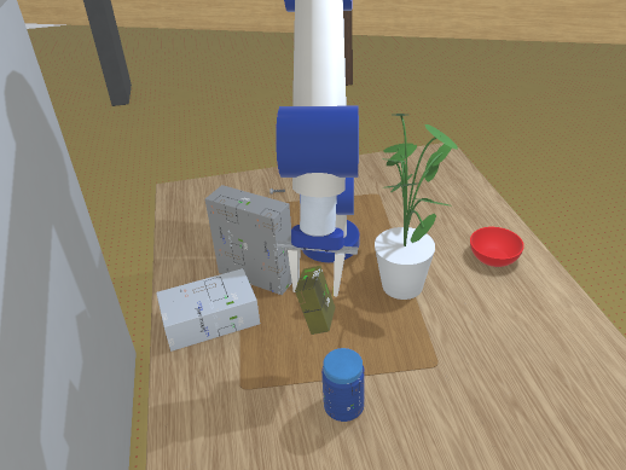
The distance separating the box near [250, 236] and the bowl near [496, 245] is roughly 21.6 in.
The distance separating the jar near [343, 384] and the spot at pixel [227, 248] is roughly 16.8 in.
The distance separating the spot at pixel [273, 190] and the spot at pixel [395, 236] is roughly 17.9 in.
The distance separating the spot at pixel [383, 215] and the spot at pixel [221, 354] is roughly 21.3 in.
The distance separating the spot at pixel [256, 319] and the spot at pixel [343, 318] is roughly 6.7 in.
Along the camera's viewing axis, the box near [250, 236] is 44.5 in out.
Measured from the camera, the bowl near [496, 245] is 50.0 in away.
